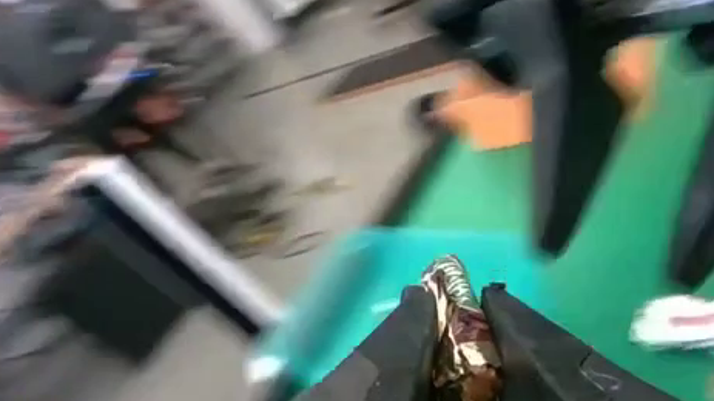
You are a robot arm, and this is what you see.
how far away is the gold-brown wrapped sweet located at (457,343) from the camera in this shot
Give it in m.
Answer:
0.1 metres
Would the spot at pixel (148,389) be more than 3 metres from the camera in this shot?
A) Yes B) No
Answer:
B) No
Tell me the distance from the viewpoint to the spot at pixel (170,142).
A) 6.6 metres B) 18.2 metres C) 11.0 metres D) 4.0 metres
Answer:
D) 4.0 metres
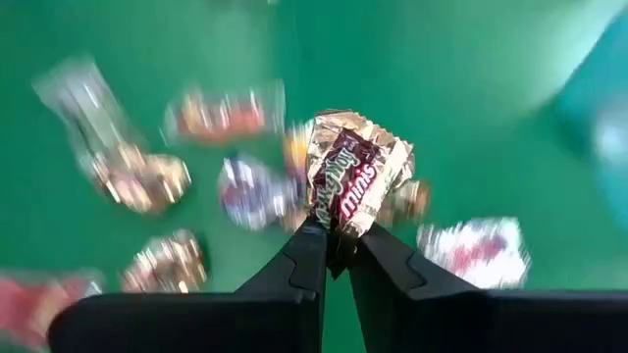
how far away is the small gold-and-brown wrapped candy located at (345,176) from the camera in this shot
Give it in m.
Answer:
0.1 metres
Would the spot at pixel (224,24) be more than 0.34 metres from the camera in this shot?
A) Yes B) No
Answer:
B) No
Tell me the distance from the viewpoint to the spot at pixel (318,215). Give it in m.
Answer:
0.1 metres
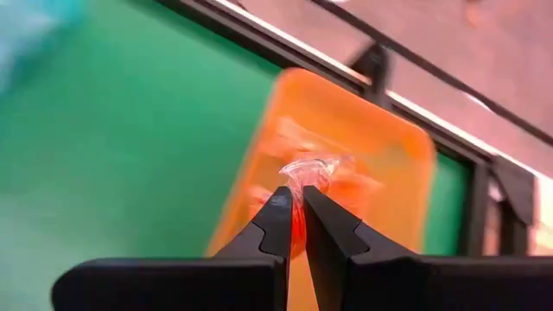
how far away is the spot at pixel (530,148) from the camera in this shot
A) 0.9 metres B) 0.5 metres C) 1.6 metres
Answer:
C) 1.6 metres
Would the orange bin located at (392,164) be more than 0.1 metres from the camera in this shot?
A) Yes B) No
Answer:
A) Yes
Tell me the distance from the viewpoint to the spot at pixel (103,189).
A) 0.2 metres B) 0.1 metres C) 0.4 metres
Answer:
A) 0.2 metres
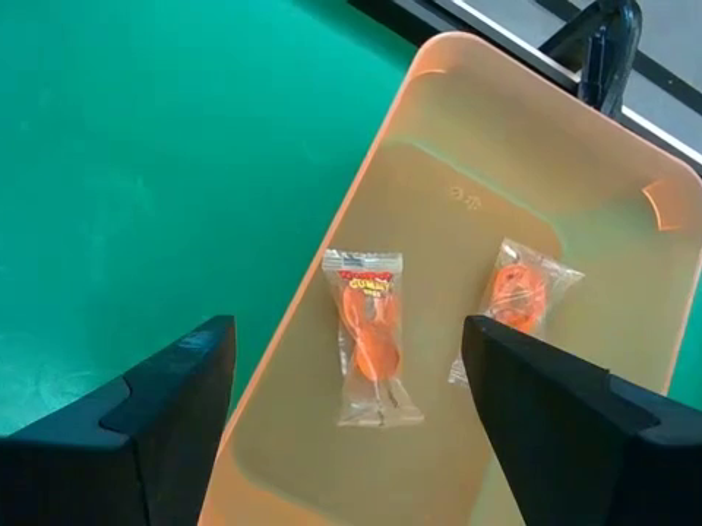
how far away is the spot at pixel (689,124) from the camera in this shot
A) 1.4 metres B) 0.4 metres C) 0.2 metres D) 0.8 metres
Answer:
A) 1.4 metres
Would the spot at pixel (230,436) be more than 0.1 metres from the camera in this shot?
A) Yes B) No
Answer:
A) Yes
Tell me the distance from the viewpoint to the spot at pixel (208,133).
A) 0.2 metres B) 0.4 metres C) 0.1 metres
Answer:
A) 0.2 metres
